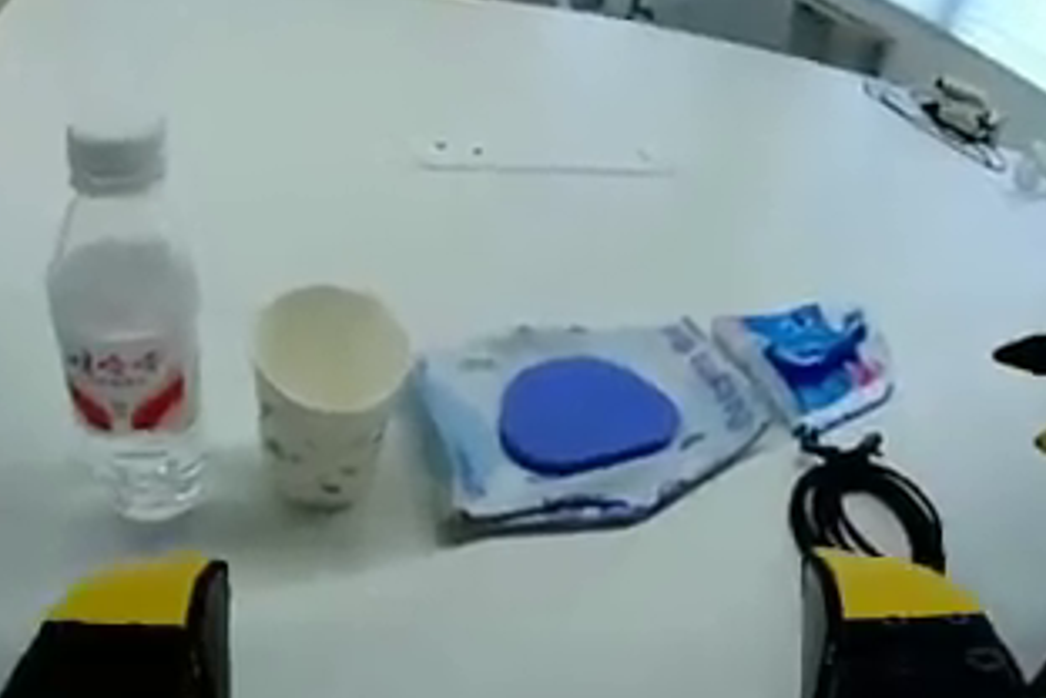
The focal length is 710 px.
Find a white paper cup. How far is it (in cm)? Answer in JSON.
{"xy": [330, 347], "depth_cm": 26.9}
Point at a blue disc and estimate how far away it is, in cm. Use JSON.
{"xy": [574, 414], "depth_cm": 36.9}
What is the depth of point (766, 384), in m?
0.421
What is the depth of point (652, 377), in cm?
41.1
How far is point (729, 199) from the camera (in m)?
0.706
